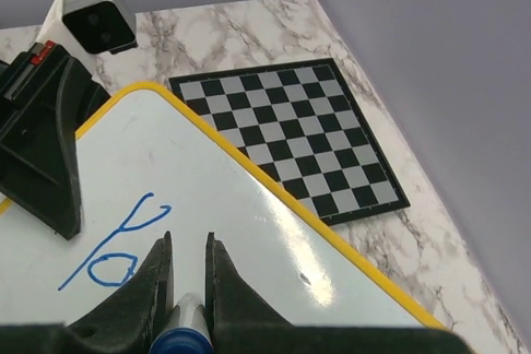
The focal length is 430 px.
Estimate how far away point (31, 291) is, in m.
0.253
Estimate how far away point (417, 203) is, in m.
0.707
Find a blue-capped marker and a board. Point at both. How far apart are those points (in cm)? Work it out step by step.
Blue-capped marker: at (181, 352), depth ~ 6.8 cm
Board: at (293, 117), depth ~ 72.6 cm
Difference in the image plane ~ 21.1 cm
Depth difference = 72.6 - 6.8 = 65.8 cm
Total distance = sqrt(difference in the image plane**2 + depth difference**2) = sqrt(21.1**2 + 65.8**2) = 69.1 cm
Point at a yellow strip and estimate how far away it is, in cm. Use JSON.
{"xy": [138, 86], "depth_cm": 28.8}
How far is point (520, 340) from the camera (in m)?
0.623
